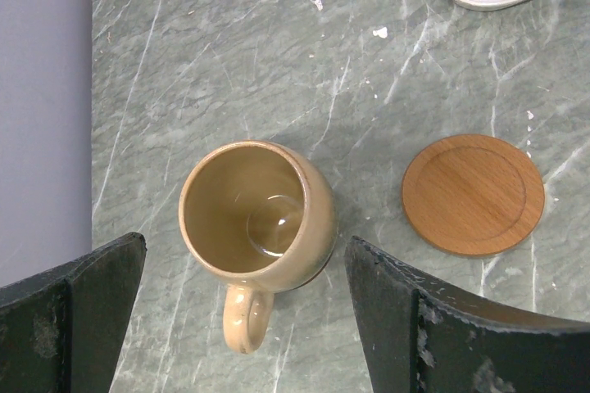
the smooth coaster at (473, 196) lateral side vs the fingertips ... right
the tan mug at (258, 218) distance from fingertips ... 0.141 m
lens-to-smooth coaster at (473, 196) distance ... 0.250 m
